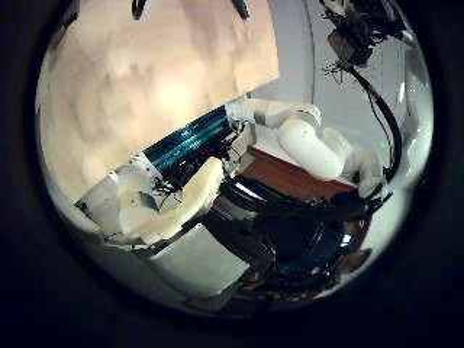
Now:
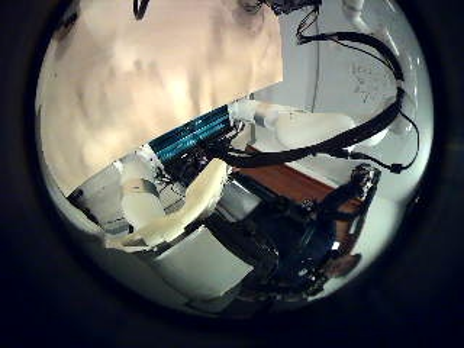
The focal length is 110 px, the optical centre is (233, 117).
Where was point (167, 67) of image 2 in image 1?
[158, 69]
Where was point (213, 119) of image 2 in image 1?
[211, 122]
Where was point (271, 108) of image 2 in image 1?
[271, 105]
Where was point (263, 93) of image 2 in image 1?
[261, 90]
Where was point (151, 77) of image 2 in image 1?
[141, 81]
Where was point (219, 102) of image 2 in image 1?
[215, 103]
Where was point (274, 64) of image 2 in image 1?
[269, 60]
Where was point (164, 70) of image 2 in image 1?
[155, 72]
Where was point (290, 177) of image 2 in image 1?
[294, 175]
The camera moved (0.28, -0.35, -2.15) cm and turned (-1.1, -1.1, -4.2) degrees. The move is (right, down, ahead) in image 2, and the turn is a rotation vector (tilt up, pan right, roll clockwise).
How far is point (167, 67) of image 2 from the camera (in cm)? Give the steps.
Same point in image 1: (158, 69)
Lens distortion: too large to triangulate
Depth ≈ 23.0 cm
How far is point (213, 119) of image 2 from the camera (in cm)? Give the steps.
Same point in image 1: (211, 122)
Lens distortion: small
Without the rotation = (211, 122) rotated by (1.1, 1.1, 4.2) degrees = (213, 118)
Disparity in y = 118 - 119 = -1 px, too small to triangulate
Depth ≈ 43.8 cm
